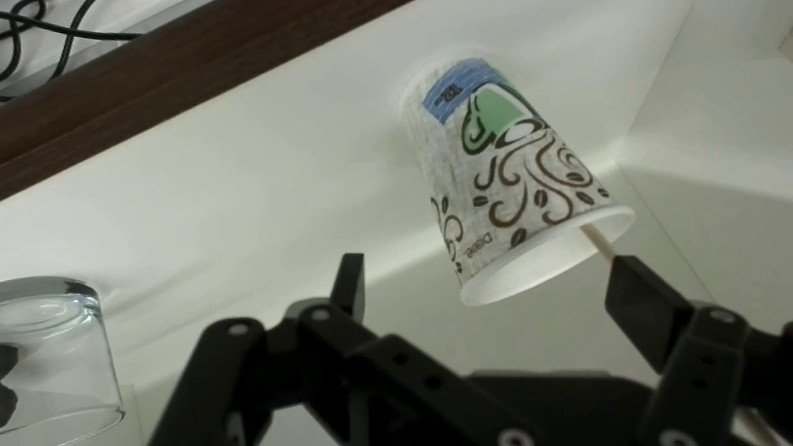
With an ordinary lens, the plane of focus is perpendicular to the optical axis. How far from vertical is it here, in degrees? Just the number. 25
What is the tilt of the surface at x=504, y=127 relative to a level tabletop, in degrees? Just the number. 83
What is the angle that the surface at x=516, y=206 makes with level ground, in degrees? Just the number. 84
